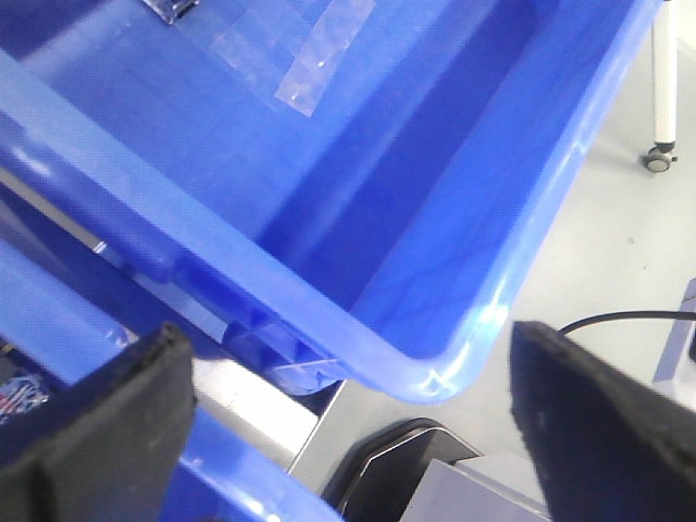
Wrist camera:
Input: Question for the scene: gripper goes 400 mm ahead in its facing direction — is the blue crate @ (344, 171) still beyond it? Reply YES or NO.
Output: NO
